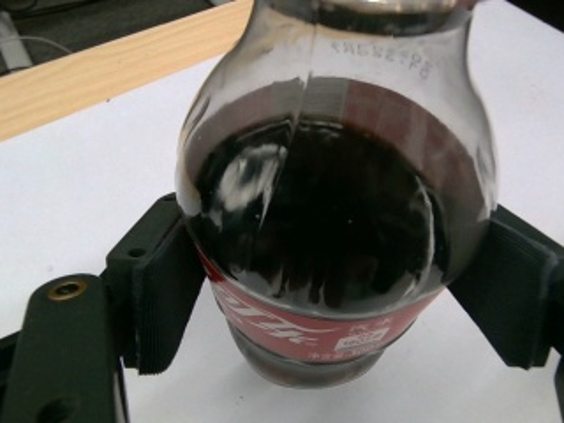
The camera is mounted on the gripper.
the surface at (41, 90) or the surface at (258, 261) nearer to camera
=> The surface at (258, 261).
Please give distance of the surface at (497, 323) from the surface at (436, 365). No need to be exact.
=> Approx. 12 cm.
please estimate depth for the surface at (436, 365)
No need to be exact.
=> Approx. 19 cm.
